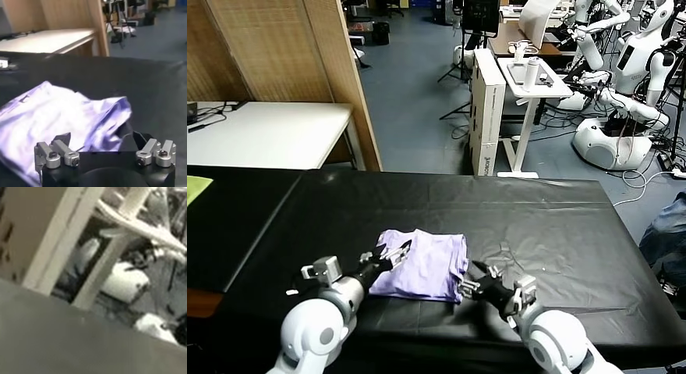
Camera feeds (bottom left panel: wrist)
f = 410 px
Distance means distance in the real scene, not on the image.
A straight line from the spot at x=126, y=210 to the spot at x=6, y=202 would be 0.61 m long.
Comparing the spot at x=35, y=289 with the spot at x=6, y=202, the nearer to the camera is the spot at x=35, y=289.
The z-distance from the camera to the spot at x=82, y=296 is 1.70 m.
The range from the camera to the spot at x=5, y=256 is 1.61 m.
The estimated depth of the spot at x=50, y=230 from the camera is 1.31 m.
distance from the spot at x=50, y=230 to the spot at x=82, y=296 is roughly 0.46 m
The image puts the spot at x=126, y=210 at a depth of 1.47 m.
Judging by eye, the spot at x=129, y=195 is 1.46 m from the camera.
